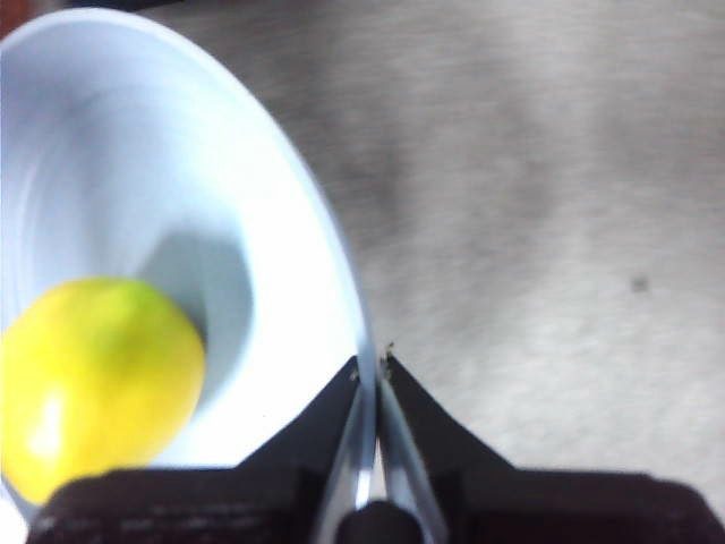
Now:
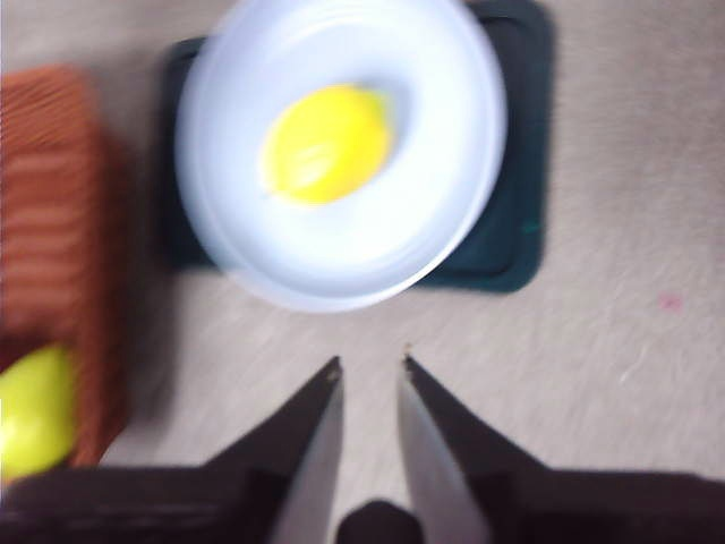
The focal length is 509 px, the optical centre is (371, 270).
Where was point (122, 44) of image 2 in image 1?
out of view
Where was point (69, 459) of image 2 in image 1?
out of view
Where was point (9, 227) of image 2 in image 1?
out of view
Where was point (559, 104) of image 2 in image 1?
out of view
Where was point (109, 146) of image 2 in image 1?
out of view
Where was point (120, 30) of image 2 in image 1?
out of view
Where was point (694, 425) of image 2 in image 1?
out of view
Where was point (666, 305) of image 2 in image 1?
out of view
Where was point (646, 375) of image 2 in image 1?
out of view
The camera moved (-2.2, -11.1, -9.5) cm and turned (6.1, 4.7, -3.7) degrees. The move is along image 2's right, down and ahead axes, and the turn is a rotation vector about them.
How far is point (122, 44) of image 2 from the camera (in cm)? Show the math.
Match in image 1: out of view, so can't triangulate
Depth by eye ~ 38.5 cm
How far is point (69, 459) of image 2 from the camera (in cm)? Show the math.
Match in image 1: out of view, so can't triangulate
Depth by eye ~ 33.5 cm
